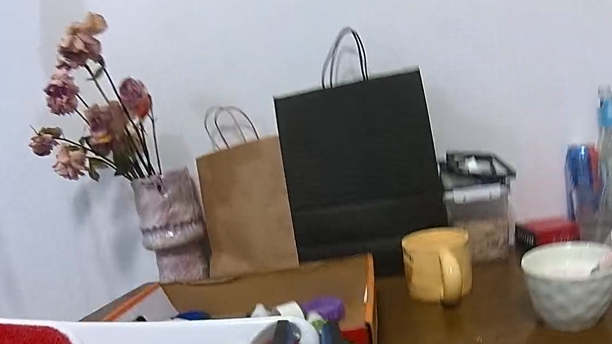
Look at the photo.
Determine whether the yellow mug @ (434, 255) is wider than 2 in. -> yep
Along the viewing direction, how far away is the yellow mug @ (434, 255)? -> around 50.3 cm
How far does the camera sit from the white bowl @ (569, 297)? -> around 33.5 cm
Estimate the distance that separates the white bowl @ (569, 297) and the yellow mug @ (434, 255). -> around 19.4 cm
